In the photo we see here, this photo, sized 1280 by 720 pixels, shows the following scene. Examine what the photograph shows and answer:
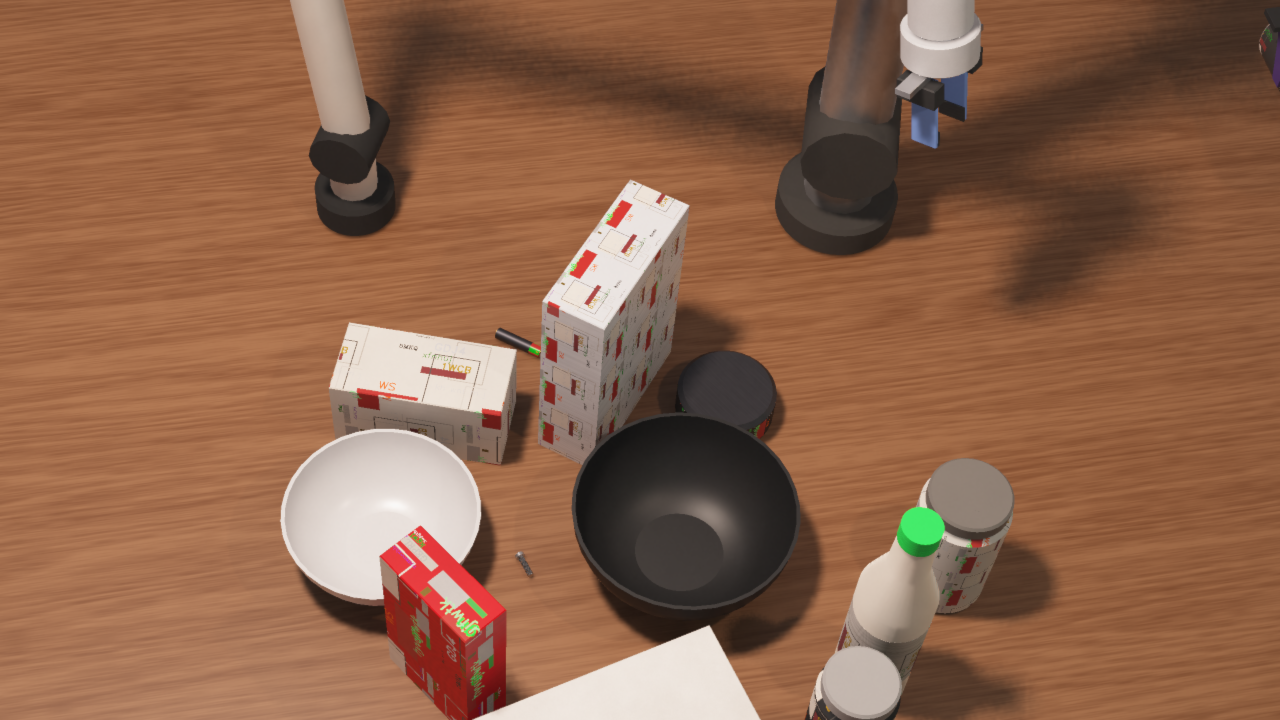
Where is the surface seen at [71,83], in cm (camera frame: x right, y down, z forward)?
(-54.7, -26.6, 175.4)

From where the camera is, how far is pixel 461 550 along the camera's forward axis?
4.746 feet

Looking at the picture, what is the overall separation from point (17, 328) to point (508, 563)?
48.6 cm

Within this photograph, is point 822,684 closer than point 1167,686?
Yes

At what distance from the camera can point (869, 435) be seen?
5.157 feet

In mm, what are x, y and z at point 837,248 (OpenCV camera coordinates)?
(182, -103, 1676)

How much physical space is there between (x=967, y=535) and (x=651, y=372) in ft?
1.096

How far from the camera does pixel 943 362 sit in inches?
63.89

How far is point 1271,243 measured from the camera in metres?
1.730

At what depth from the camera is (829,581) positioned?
1485 millimetres

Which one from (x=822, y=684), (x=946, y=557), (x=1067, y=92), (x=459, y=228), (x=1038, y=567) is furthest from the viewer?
(x=1067, y=92)

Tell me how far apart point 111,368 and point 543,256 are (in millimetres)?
393

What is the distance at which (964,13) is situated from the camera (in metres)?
1.328

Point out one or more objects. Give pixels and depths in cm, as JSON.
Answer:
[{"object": "battery", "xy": [518, 342], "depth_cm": 159.4}, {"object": "bowl", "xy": [375, 507], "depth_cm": 149.3}]

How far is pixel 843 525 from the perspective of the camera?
1.517m

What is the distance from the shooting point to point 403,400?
1472 millimetres

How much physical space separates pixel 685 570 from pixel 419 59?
0.624 meters

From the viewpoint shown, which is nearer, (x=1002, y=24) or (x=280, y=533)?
(x=280, y=533)
